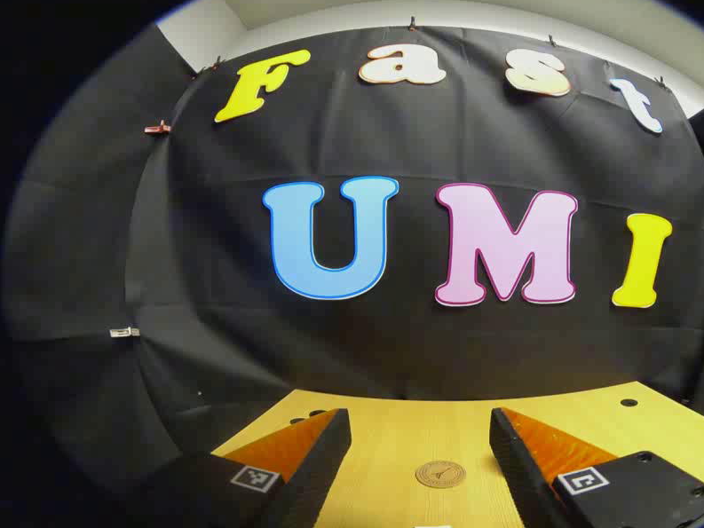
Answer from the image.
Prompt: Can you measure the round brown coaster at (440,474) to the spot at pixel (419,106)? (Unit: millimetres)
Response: about 953 mm

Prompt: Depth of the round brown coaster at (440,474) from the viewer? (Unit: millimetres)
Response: about 350 mm

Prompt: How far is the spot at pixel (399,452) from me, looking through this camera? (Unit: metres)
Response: about 0.442 m

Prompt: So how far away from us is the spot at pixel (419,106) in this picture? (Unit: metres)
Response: about 0.647 m

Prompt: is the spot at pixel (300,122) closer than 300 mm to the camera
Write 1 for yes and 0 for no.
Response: 0

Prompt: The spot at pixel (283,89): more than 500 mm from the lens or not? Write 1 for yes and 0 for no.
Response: 1

